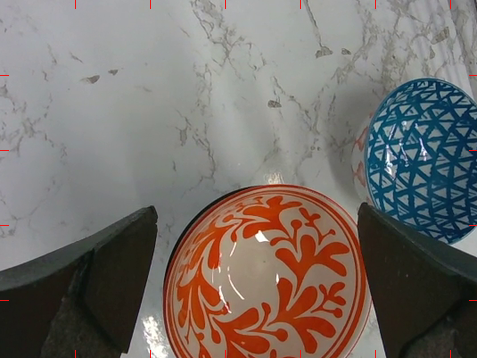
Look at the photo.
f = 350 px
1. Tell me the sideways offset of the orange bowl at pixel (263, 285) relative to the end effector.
0.4 centimetres right
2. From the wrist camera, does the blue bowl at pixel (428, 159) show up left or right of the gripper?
Right
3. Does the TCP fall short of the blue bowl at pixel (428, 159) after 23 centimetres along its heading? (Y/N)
N
